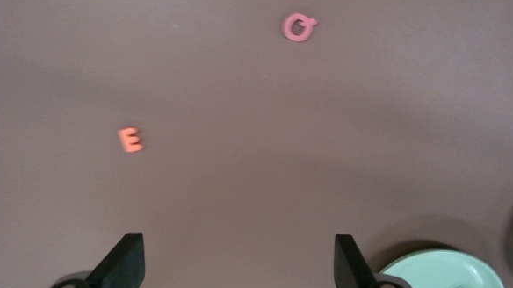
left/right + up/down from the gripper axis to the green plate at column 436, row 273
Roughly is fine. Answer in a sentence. The gripper should go 0.27 m to the right and 0.18 m down.
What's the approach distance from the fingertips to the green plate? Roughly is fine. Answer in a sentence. That'd be 0.31 m.
